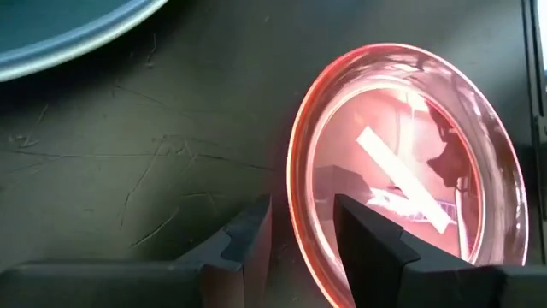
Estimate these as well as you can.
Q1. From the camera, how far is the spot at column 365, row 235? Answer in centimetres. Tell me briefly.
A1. Roughly 7.6cm.

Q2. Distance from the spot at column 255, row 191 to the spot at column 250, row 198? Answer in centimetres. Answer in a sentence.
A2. I'd say 0.4cm.

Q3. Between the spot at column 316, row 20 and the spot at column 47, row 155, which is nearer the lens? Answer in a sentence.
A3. That's the spot at column 47, row 155.

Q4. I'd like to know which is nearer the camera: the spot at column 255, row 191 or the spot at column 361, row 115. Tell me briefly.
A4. The spot at column 255, row 191.

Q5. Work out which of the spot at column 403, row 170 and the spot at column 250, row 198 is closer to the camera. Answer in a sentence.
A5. The spot at column 250, row 198 is closest.

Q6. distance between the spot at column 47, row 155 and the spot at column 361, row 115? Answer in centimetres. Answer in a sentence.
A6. My estimate is 13.7cm.

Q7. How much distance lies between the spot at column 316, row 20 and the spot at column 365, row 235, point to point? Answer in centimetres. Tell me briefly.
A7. 12.5cm

